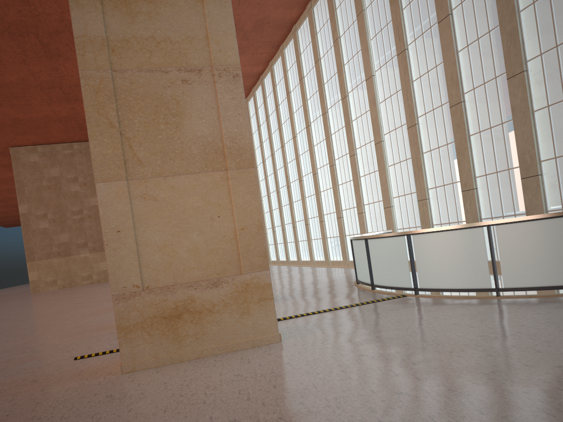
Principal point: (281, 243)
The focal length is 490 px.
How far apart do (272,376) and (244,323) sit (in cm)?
234

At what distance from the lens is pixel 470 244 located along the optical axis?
1155 centimetres

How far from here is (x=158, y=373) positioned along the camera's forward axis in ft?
28.0

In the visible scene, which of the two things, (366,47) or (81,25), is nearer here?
(81,25)

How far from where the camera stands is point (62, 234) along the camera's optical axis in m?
58.4

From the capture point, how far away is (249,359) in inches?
340

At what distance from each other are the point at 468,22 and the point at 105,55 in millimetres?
14992

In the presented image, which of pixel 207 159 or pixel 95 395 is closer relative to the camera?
pixel 95 395

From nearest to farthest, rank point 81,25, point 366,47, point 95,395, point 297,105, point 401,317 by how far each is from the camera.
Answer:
point 95,395, point 81,25, point 401,317, point 366,47, point 297,105

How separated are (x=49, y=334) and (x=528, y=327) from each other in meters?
14.4

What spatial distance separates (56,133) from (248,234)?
5205cm

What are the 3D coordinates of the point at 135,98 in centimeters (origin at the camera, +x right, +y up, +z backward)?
(-274, 271, -915)

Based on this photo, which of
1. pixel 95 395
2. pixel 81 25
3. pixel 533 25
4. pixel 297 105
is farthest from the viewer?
pixel 297 105

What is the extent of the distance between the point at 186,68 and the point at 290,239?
34765 mm

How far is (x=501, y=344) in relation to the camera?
7253mm

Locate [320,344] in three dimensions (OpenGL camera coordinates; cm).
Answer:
(72, -188, -901)

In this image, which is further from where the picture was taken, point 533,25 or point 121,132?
point 533,25

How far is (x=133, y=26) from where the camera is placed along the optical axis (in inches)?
362

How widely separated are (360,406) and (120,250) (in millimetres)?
5433

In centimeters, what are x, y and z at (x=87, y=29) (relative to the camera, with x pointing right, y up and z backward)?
(-356, 392, -892)

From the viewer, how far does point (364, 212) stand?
29.0 m

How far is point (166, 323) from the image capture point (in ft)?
30.0

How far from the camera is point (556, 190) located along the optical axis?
15.8m
